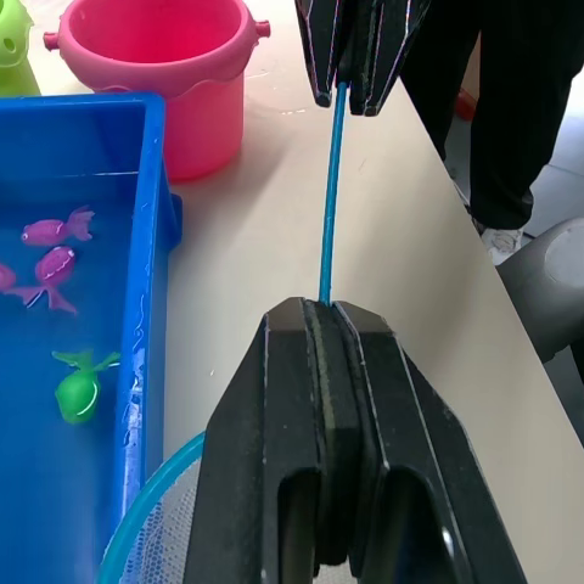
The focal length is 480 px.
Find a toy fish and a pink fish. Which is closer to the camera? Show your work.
Toy fish: at (77, 394), depth ≈ 21.2 cm
Pink fish: at (49, 231), depth ≈ 27.0 cm
Compare the depths: 21.2 < 27.0
Answer: toy fish
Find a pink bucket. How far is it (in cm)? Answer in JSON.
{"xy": [104, 39], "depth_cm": 29.9}
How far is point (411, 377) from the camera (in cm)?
6.7
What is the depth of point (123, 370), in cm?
17.1
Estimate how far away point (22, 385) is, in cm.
22.6
